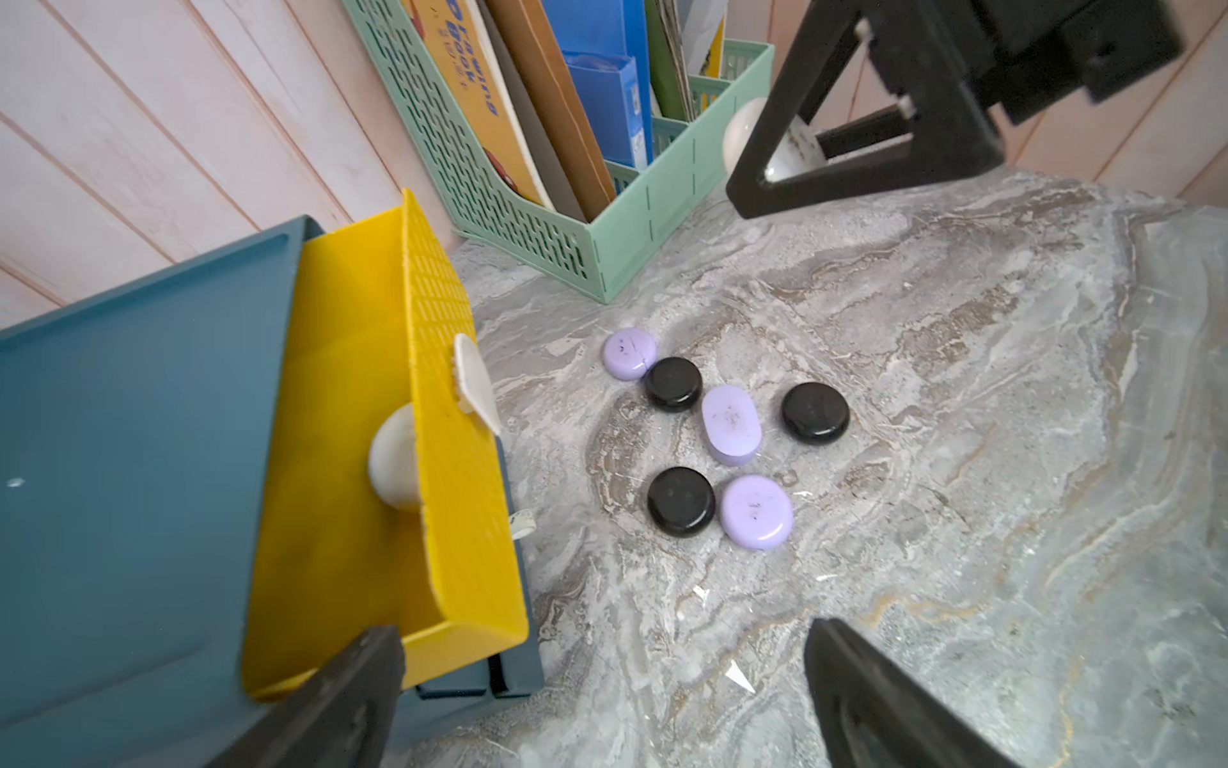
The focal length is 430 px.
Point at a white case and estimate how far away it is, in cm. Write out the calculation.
Position in the image: (391, 457)
Endpoints: (389, 417), (396, 507)
Apparent span = sqrt((396 - 389)^2 + (507 - 417)^2) = 90 px
Actual span: about 3.5 cm
Depth = focal length * actual span / apparent span = 430 * 3.5 / 90 = 16.7 cm
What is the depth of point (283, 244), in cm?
18.7
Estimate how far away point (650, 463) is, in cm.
34.5
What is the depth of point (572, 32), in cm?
35.8
